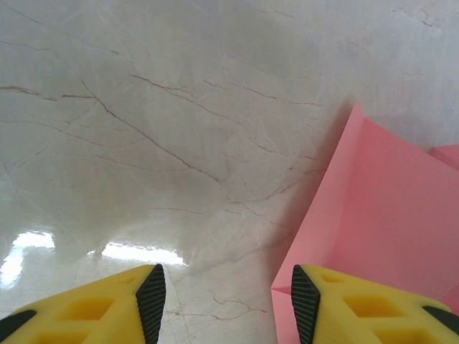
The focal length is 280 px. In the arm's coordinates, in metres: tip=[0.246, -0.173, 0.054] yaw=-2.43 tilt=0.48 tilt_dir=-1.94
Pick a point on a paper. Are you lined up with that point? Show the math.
Paper: pixel (368, 201)
Spot straight below the gripper: (191, 233)
Gap right in the picture ~ 0.095 m
Gap up in the picture ~ 0.006 m
Picture right, in the arm's axes = (cos(yaw), sin(yaw)) = (cos(-2.43), sin(-2.43)) = (-0.757, -0.653)
Picture up, in the arm's axes = (-sin(yaw), cos(yaw)) = (0.653, -0.757)
Move = gap right * picture right + gap up * picture up = 0.095 * (-0.757, -0.653) + 0.006 * (0.653, -0.757) = (-0.068, -0.067) m
Target = tip + move = (0.246, -0.173) + (-0.068, -0.067) = (0.178, -0.240) m
Distance to move = sqrt((-0.068)**2 + (-0.067)**2) = 0.095 m
Lined up (within 0.02 m)? 0.095 >= 0.02, so no
